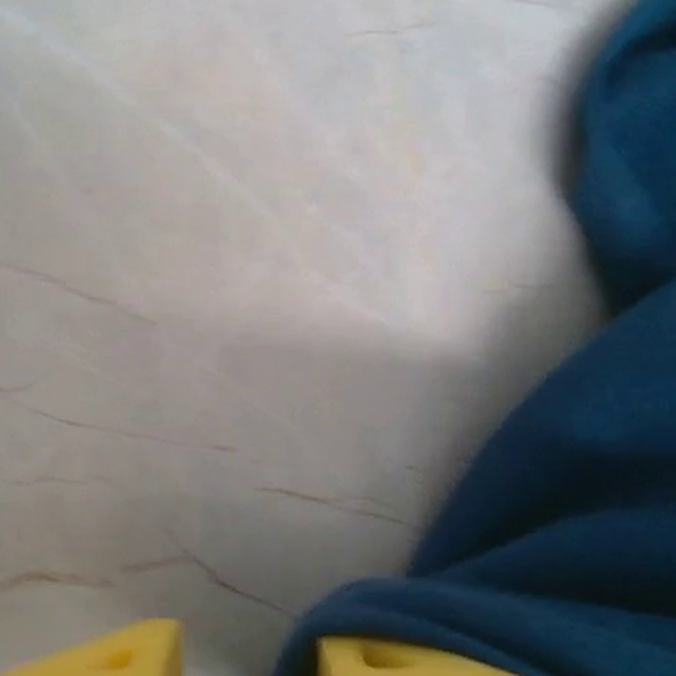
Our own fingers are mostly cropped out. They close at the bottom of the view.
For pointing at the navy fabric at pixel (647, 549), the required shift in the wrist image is up.
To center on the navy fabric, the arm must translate right.
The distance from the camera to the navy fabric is 3.6 in.
